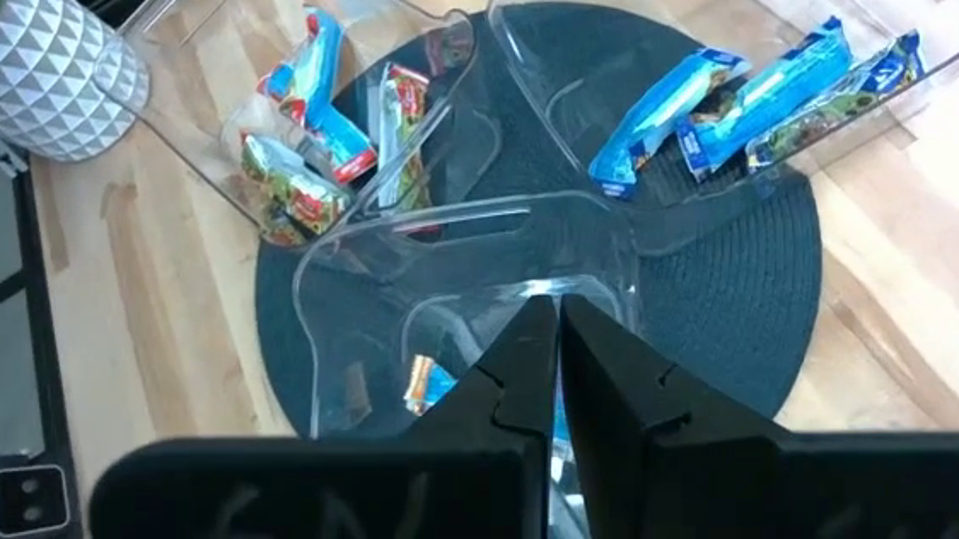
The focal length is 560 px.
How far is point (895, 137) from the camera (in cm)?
34.1
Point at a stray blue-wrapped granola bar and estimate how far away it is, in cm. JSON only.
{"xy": [811, 67], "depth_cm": 33.9}
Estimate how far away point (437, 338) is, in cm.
36.0
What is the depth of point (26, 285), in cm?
46.1
